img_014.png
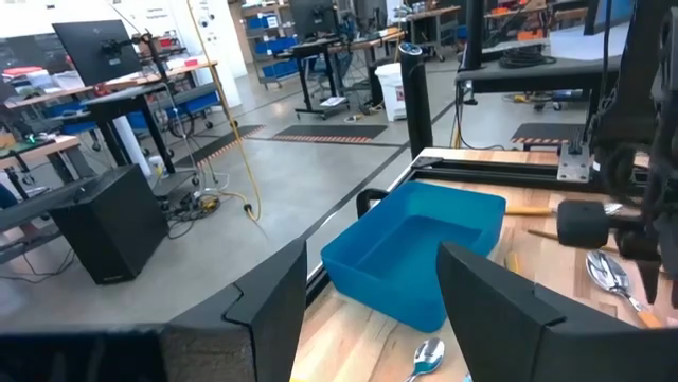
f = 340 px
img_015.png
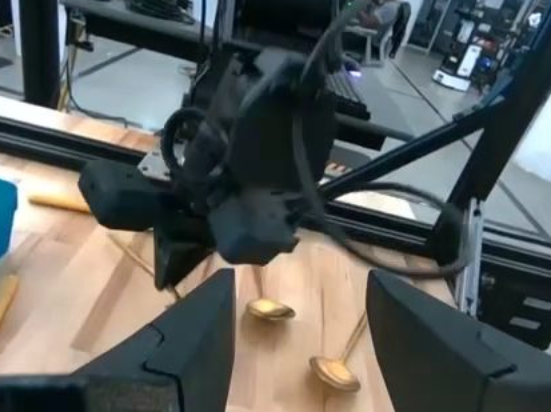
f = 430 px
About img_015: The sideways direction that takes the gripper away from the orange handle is right.
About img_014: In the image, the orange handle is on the right.
